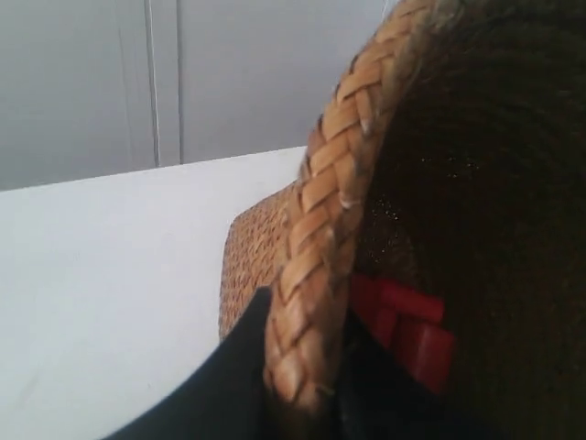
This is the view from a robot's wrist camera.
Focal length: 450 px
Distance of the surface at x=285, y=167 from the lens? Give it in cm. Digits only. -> 69.0
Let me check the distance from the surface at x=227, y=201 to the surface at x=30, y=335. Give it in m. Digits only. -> 0.273
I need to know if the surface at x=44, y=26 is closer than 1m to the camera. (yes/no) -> yes
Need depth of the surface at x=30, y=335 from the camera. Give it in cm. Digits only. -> 43.4
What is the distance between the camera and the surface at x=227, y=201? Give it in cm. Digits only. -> 61.5
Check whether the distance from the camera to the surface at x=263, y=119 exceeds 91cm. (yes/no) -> yes
